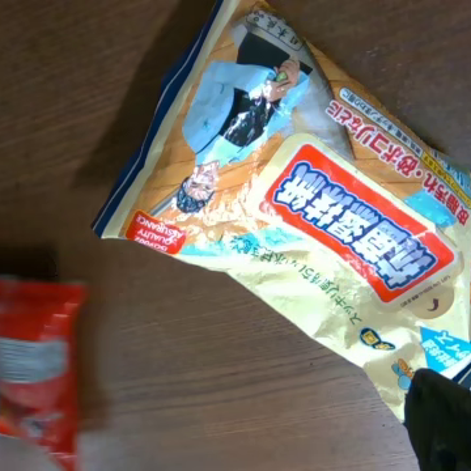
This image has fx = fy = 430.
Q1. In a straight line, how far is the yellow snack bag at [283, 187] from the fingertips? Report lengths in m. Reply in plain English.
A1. 0.112 m away.

